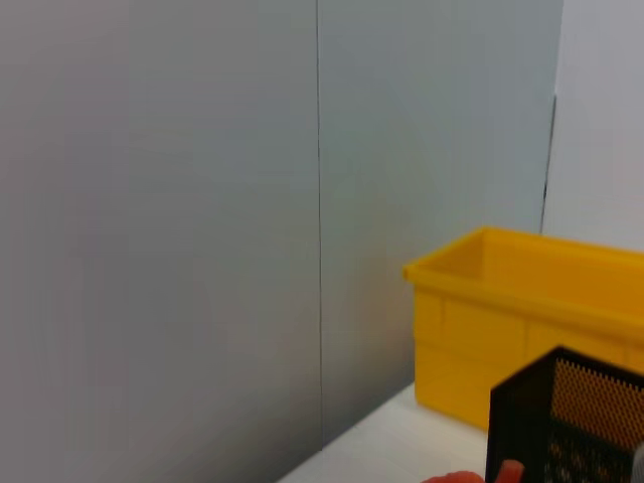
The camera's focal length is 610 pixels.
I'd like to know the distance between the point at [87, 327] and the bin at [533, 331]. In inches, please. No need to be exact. about 11 in
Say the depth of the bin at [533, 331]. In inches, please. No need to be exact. about 16 in
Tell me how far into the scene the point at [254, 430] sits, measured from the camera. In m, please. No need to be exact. about 0.46 m
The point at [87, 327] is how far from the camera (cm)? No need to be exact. about 34 cm
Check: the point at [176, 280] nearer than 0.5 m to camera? yes
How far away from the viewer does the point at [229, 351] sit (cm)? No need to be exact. about 42 cm
